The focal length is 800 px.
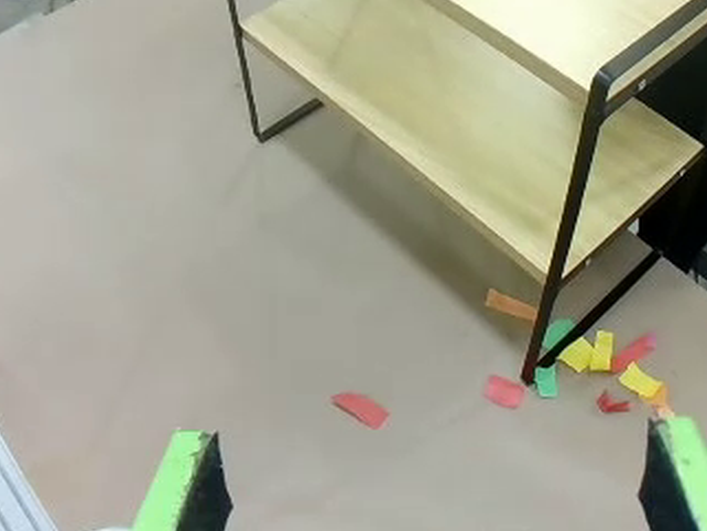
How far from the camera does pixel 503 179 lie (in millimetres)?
611

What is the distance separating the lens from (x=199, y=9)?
39.40 inches

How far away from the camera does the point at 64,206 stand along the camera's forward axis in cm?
83.1

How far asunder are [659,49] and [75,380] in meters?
0.574

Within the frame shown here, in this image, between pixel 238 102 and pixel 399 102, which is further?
pixel 238 102

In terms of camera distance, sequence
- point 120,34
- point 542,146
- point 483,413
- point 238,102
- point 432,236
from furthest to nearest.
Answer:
point 120,34 > point 238,102 > point 432,236 > point 483,413 > point 542,146

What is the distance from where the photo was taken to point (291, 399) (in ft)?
2.280

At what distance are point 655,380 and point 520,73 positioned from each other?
301 mm

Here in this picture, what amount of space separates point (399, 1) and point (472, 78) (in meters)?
0.126

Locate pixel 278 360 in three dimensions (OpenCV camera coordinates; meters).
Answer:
(-0.068, 0.086, 0.717)

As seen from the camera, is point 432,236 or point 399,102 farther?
point 432,236

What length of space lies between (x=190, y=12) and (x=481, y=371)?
0.616 metres

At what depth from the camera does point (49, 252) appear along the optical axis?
0.798 meters

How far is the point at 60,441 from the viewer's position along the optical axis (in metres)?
0.680

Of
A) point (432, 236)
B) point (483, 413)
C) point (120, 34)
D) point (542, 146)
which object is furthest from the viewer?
point (120, 34)

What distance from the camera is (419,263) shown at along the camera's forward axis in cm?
76.7

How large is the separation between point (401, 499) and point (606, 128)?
0.353m

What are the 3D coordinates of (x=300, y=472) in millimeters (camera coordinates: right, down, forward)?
(-45, 175, 657)

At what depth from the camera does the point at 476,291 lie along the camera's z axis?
744 mm

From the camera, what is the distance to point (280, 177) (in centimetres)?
83.4

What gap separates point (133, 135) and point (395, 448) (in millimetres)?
469

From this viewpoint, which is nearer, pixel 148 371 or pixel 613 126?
pixel 613 126

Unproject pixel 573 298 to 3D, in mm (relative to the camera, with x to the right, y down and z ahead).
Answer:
(208, 33, 734)
